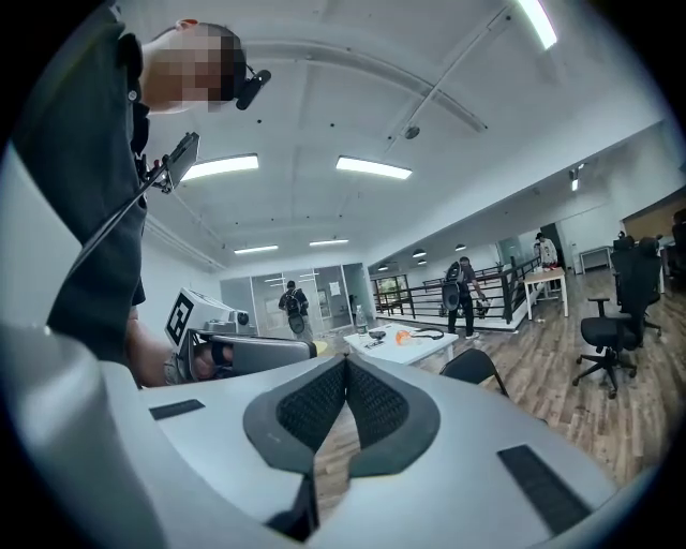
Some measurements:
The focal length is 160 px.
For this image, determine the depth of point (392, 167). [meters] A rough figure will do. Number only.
2.0
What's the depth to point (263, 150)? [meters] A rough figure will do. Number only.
2.1
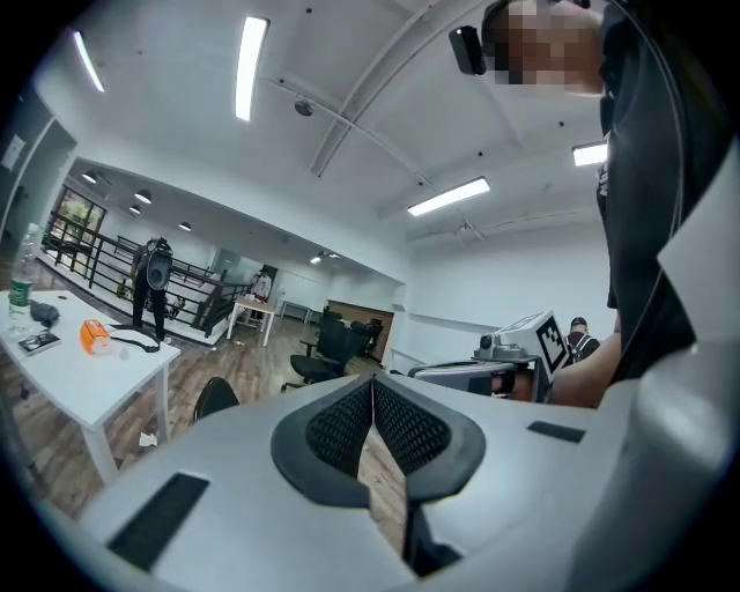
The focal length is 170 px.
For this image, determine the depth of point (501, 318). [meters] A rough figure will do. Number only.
2.3
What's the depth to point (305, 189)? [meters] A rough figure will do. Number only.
2.7
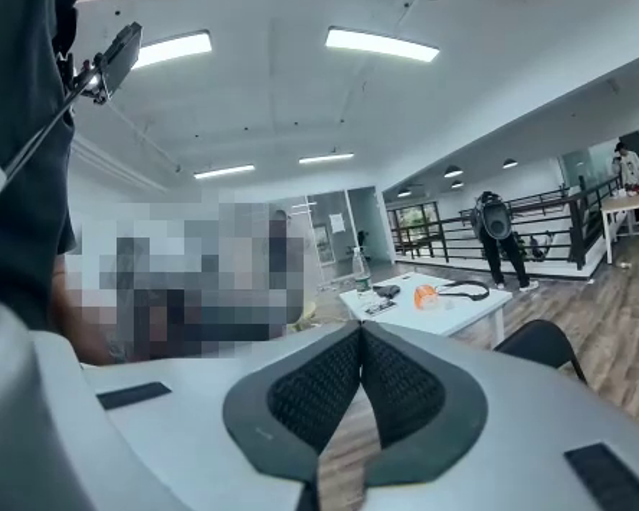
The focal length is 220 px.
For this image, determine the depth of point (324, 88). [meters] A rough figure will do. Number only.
2.9
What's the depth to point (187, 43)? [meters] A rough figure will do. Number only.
1.1
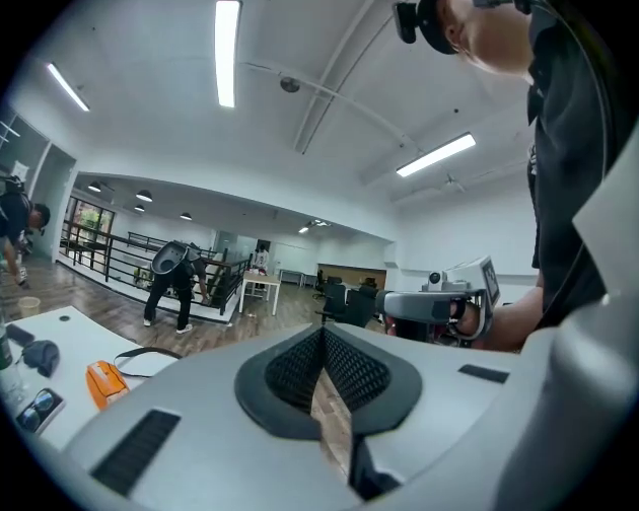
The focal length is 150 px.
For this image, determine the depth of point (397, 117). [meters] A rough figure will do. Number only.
1.5
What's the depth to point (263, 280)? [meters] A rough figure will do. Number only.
3.1
